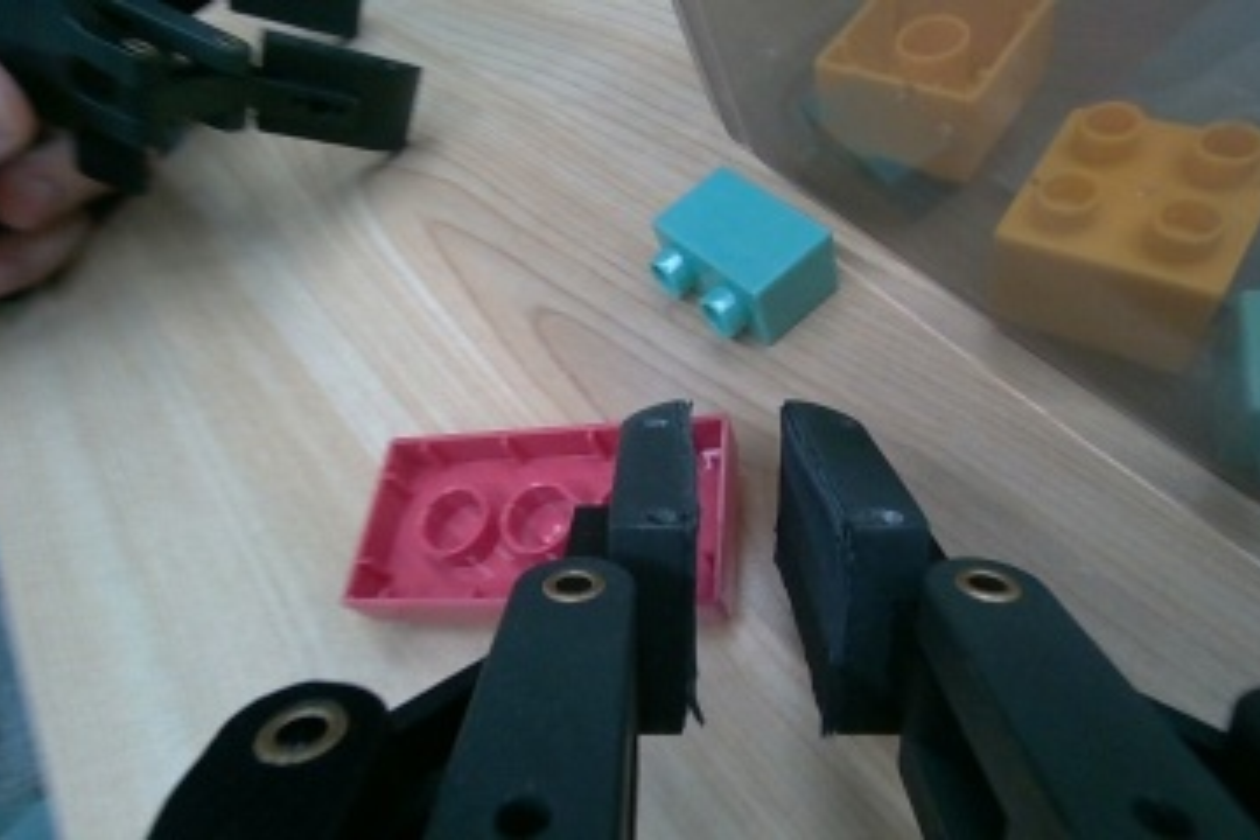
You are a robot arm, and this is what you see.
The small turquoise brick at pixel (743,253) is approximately 3.3 cm in width.
